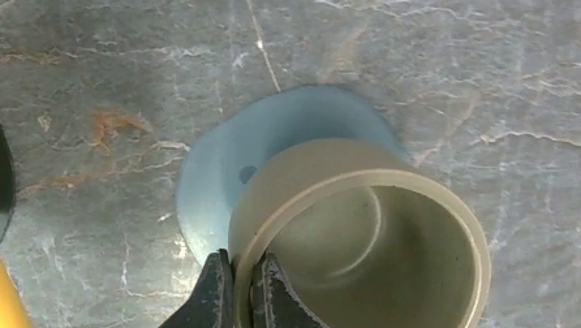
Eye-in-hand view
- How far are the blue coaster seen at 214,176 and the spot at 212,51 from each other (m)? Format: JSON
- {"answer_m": 0.042}
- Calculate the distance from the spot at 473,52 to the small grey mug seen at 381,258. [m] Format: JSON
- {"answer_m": 0.077}
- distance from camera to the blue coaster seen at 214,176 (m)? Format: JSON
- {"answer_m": 0.192}
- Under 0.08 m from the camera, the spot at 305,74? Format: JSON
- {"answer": false}
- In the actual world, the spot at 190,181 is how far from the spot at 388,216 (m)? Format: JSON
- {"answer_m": 0.067}
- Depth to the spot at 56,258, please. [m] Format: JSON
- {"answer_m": 0.190}
